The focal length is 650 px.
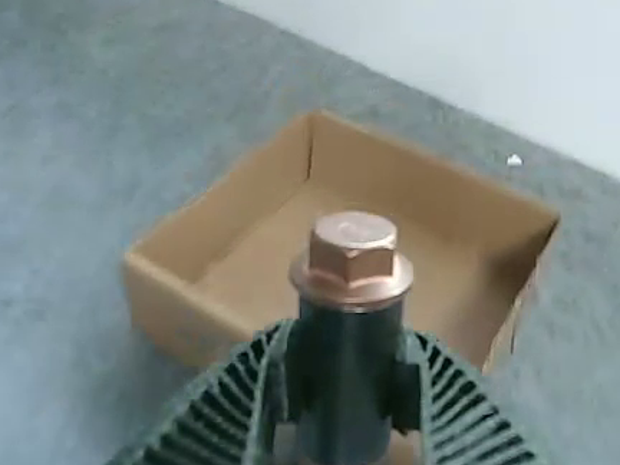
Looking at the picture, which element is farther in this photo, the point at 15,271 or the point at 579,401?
the point at 15,271

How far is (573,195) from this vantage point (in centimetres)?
40.4

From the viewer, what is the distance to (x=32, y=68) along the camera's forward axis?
0.475m

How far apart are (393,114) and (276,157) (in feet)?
0.448

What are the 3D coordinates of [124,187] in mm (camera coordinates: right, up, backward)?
(-107, 26, -391)

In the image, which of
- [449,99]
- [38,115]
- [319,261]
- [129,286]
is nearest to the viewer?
[319,261]

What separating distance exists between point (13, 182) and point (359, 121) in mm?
216

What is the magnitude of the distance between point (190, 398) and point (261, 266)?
0.814 ft

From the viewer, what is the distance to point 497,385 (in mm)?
302

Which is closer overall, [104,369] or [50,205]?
[104,369]

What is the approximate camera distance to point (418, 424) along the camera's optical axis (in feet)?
0.364

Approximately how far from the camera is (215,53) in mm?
505

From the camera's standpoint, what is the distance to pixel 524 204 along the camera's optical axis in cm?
32.1

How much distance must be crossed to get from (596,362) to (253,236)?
7.57 inches

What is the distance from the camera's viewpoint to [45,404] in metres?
0.290

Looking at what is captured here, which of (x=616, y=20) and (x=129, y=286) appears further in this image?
(x=616, y=20)

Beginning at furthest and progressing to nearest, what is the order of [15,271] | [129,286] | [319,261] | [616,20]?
1. [616,20]
2. [15,271]
3. [129,286]
4. [319,261]

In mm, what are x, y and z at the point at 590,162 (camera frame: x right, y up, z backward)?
(194, 48, -430)

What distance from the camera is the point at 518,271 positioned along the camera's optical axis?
0.347 m

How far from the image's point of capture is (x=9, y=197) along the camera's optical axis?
380 millimetres

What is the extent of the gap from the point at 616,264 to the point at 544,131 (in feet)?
0.391

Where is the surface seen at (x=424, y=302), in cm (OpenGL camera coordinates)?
(6.0, -3.7, -33.6)

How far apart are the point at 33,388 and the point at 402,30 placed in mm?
331
